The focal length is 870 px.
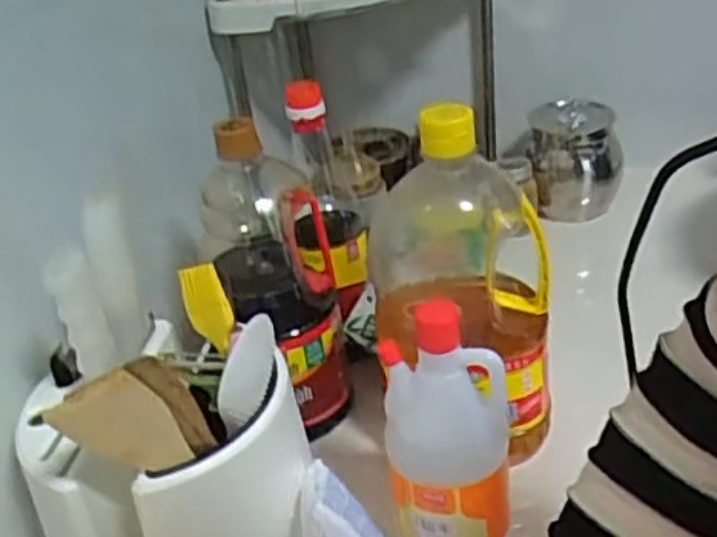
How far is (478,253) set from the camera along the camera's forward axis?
2.493ft

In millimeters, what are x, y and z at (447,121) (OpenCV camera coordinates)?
(62, -102, 603)

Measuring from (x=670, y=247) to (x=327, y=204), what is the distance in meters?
0.526

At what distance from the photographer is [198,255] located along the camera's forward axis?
970 mm

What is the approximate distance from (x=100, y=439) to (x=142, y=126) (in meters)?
0.644

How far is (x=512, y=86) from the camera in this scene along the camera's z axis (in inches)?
45.55

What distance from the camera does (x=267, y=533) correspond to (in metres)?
0.606

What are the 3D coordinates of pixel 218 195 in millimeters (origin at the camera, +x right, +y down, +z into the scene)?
(-116, -61, 736)

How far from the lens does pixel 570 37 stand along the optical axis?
1.205 metres

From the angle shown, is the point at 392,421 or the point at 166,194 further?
the point at 166,194

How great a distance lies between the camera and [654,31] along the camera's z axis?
4.296 ft

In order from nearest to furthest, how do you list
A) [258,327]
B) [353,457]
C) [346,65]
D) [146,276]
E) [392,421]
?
1. [258,327]
2. [392,421]
3. [353,457]
4. [146,276]
5. [346,65]

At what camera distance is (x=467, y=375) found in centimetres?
58.2

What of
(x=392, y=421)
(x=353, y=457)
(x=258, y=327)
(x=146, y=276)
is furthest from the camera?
(x=146, y=276)

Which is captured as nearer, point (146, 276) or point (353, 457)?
point (353, 457)

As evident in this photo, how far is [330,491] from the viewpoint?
592mm

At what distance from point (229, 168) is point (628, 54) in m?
0.803

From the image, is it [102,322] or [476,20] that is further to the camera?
[476,20]

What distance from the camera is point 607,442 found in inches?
16.06

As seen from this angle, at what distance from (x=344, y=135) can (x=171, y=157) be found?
9.10 inches

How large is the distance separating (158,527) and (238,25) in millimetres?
527

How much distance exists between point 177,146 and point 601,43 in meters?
0.619

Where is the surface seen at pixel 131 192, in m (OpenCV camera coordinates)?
(-0.290, -0.097, 1.142)
